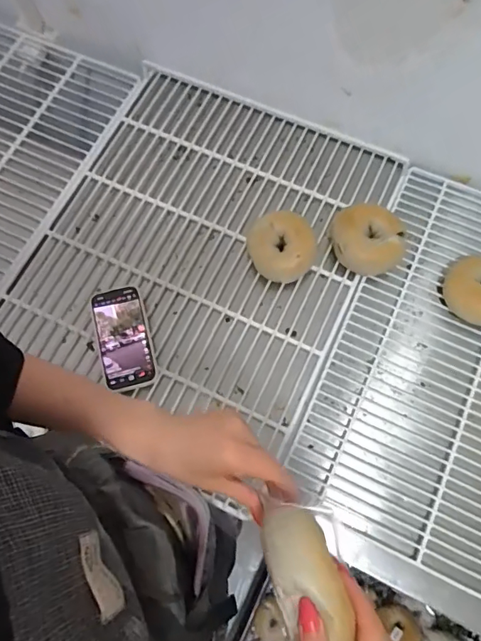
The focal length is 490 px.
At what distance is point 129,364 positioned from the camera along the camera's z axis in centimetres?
68.5

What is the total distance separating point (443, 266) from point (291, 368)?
28.6cm

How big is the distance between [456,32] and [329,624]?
2.041 feet

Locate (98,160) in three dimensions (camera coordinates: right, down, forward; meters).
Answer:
(-0.229, -0.260, 0.797)

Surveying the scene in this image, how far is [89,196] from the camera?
0.78 meters

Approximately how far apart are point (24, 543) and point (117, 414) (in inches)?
4.91

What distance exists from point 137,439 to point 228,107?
0.65 meters

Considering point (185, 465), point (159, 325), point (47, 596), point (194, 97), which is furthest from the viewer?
point (194, 97)

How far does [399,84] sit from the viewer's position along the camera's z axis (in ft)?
2.21

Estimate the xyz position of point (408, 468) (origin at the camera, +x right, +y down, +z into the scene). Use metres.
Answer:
(0.226, 0.199, 0.661)

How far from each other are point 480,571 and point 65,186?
797 mm

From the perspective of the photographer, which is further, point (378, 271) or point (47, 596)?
point (378, 271)

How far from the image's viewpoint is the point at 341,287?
2.438 feet

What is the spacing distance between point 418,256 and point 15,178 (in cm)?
64.5

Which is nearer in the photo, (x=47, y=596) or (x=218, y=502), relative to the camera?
(x=47, y=596)

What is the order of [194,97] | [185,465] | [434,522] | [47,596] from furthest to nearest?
[194,97]
[434,522]
[185,465]
[47,596]

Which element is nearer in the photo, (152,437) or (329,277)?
(152,437)

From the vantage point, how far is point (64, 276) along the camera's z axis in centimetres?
74.0

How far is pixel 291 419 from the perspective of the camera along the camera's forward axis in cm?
68.2

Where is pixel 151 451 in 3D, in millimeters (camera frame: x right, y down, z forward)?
(-69, 103, 384)

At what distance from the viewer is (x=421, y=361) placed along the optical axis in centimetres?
70.6

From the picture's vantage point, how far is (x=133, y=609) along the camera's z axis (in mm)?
371

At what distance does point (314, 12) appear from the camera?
745 mm
